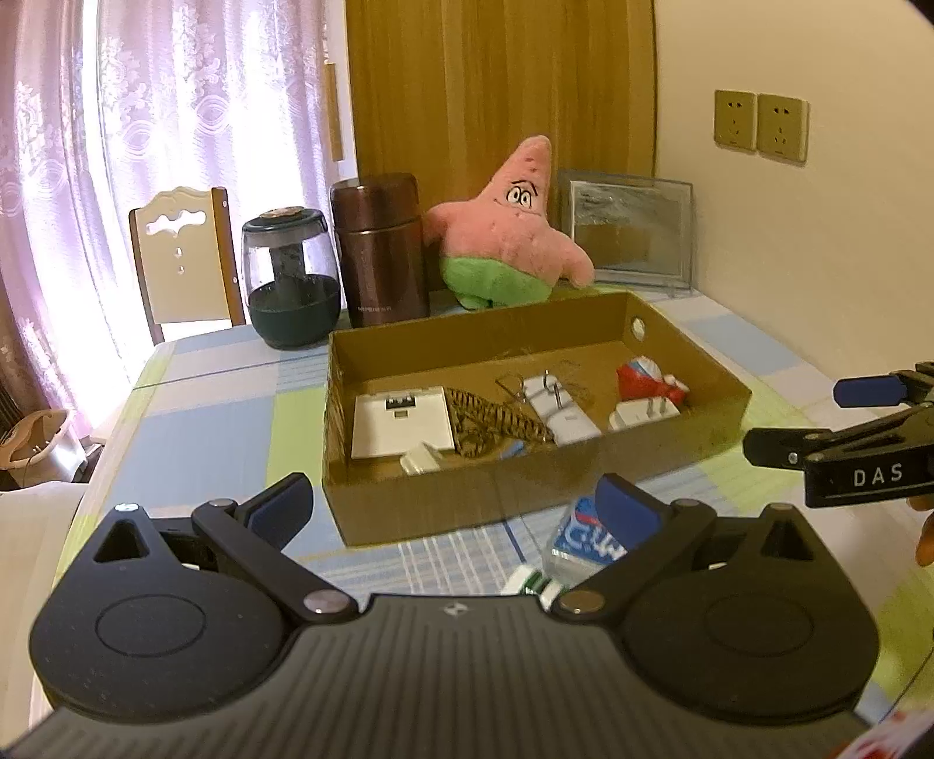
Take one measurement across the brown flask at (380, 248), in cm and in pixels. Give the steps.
Real size: about 10.3 cm
Endpoints: (339, 254), (421, 244)
Apparent size = sqrt((421 - 339)^2 + (254 - 244)^2) = 83 px
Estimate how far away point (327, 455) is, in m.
0.277
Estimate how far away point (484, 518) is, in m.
0.293
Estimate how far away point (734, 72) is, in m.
0.418
